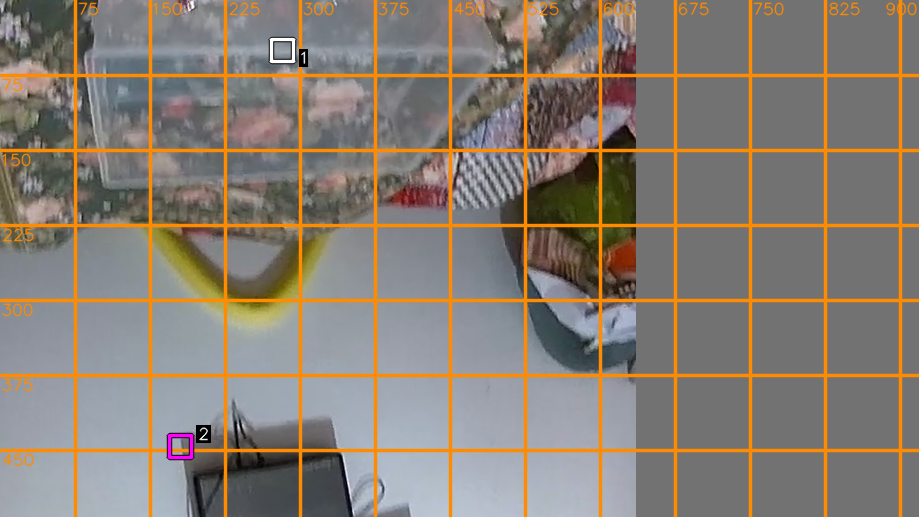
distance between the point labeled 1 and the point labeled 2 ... 134 centimetres.
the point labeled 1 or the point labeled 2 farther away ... The point labeled 2.
